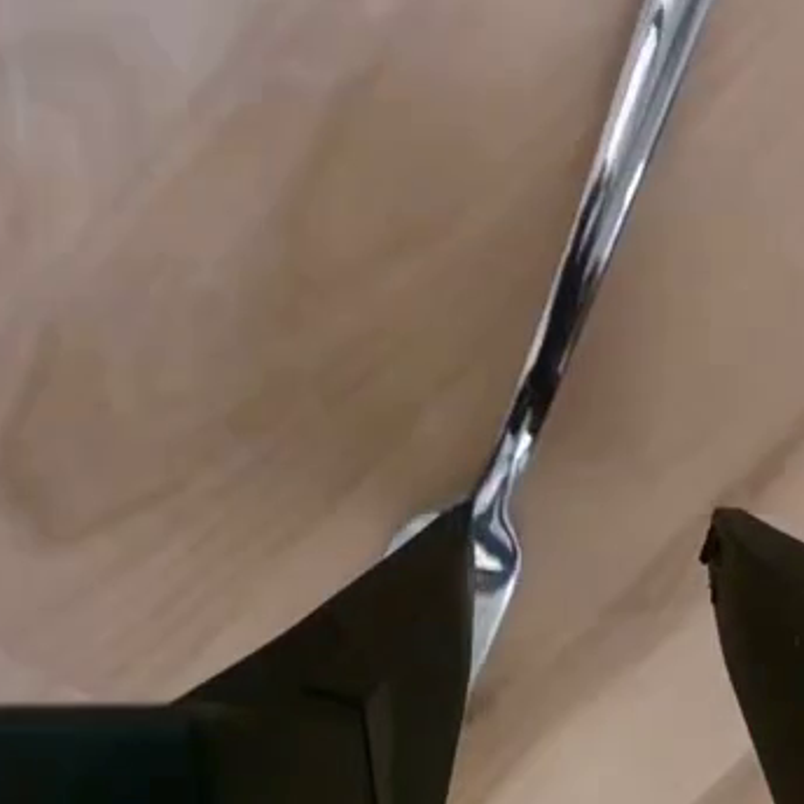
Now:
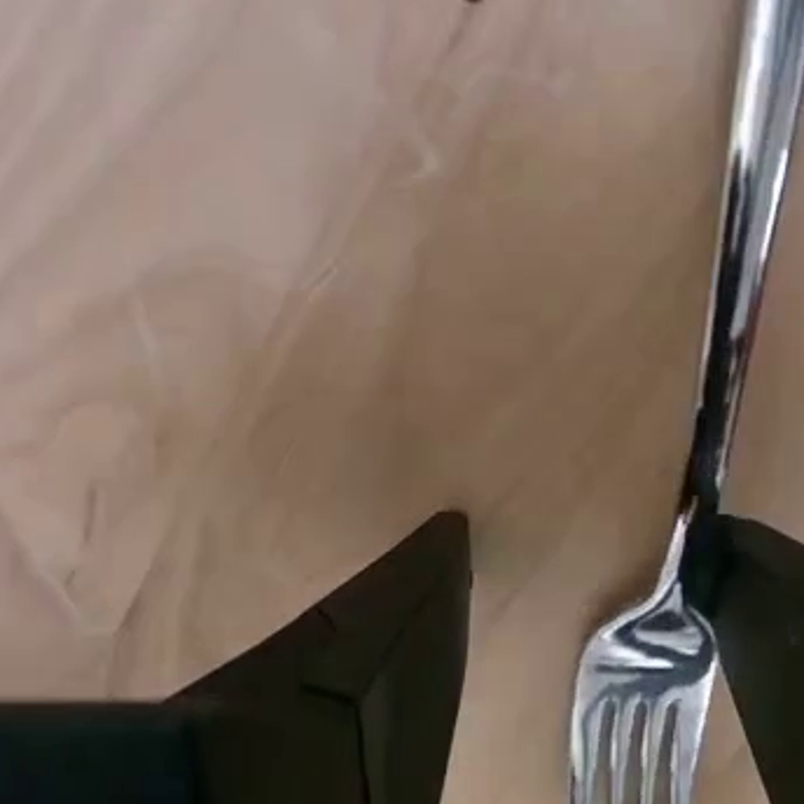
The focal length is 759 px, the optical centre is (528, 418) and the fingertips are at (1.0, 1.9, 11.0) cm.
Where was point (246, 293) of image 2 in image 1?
[146, 84]
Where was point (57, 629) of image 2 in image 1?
out of view
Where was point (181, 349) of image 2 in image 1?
[58, 124]
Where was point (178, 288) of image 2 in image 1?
[70, 61]
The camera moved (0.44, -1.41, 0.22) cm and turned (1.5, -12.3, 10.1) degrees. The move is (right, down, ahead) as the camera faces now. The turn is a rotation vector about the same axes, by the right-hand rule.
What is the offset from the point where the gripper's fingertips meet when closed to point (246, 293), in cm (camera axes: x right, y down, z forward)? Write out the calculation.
Same point in image 1: (146, 84)
Lens distortion: small
With the camera's turn undone = (146, 84) rotated by (-1.5, 12.3, -10.1) degrees = (290, 186)
Parallax in y = 186 - 293 = -107 px
Pixels from centre = 186 - 418 = -232 px
Depth = (focal length * move down - pixels from centre * move ahead) / parallax = (759 * (-1.41) - (-232) * 0.22) / (-107) = (-1070.19 - (-51.04)) / (-107) = -1019.15 / (-107) = 9.5 cm
Right of the camera = (x - centre x) * depth / focal length = (246 - 528) * 9.5 / 759 = -3.5 cm
Down from the camera = (y - centre y) * depth / focal length = (293 - 418) * 9.5 / 759 = -1.6 cm
From the fingertips = (right, down, depth) - fingertips = (-3.5, -1.6, 9.5) - (1.0, 1.9, 11.0) = (-4.5, -3.5, -1.5) cm
Between the fingers? no
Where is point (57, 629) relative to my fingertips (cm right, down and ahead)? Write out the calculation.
Same point in image 1: out of view, so can't triangulate
Estimated depth ~ 10.5 cm
Right of the camera = (x - centre x) * depth / focal length = (57 - 528) * 10.5 / 759 = -6.5 cm
Down from the camera = (y - centre y) * depth / focal length = (629 - 418) * 10.5 / 759 = 2.9 cm
From the fingertips = (right, down, depth) - fingertips = (-6.5, 2.9, 10.5) - (1.0, 1.9, 11.0) = (-7.5, 1.0, -0.5) cm
Between the fingers? no
